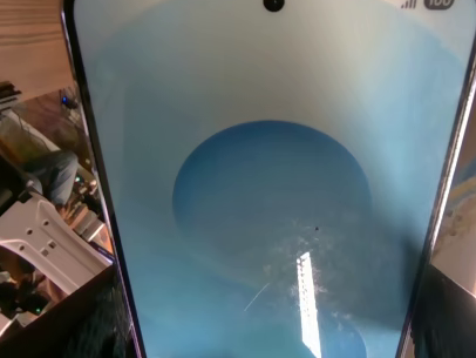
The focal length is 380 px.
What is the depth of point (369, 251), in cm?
8.4
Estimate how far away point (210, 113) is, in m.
0.074
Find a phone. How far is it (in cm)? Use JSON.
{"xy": [276, 76], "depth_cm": 7.0}
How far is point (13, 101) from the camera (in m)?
0.556
